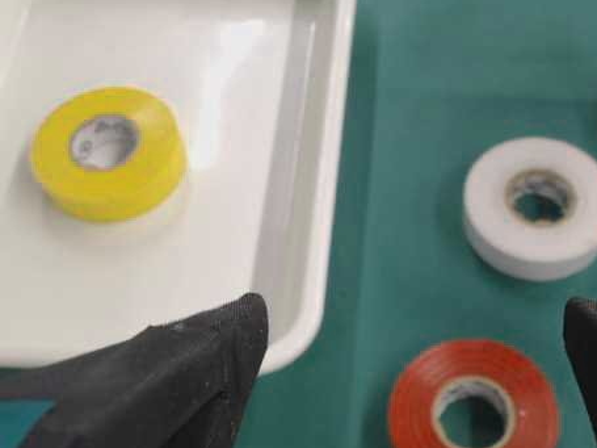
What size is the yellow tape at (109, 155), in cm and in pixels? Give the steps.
Actual span ≈ 7.2 cm
Edge pixels: (44, 187), (174, 122)
Span in the image = sqrt((174 - 44)^2 + (187 - 122)^2) = 145 px
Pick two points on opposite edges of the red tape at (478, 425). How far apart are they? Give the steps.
Actual span ≈ 7.4 cm
Edge pixels: (389, 425), (559, 425)
Span in the image = 559 - 389 = 170 px
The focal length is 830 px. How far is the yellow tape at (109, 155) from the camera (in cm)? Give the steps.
Distance from the camera = focal length * actual span / span in the image = 830 * 7.2 / 145 = 41.2 cm
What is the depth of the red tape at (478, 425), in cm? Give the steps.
Distance from the camera = focal length * actual span / span in the image = 830 * 7.4 / 170 = 36.1 cm
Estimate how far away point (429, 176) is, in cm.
44.7
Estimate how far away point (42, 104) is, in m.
0.465
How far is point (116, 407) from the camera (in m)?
0.099
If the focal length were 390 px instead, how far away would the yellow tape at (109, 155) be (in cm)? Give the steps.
Distance from the camera = focal length * actual span / span in the image = 390 * 7.2 / 145 = 19.4 cm
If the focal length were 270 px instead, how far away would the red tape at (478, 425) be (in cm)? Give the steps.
Distance from the camera = focal length * actual span / span in the image = 270 * 7.4 / 170 = 11.8 cm
